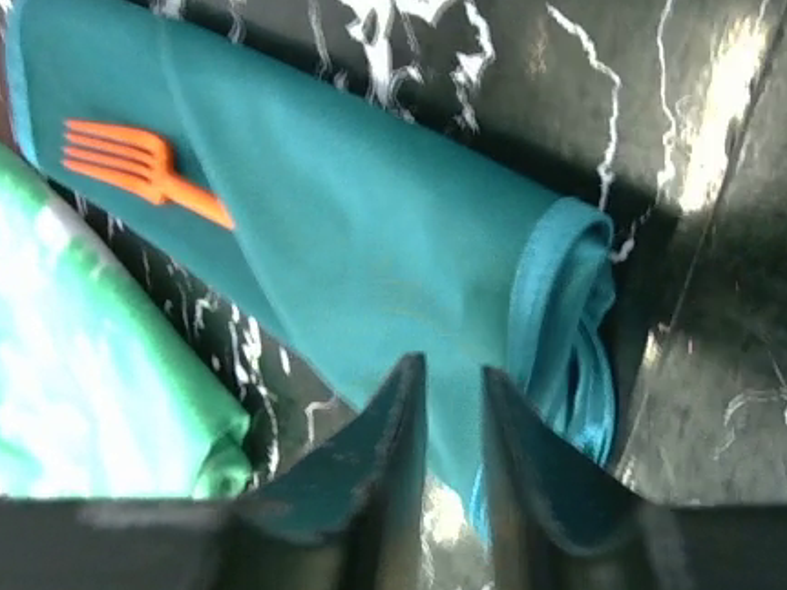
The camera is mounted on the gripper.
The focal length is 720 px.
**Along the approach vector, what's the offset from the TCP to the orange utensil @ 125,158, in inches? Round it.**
4

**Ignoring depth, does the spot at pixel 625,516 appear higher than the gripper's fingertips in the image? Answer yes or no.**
no

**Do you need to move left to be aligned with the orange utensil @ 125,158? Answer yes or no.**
yes

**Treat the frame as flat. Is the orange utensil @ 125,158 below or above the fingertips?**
above

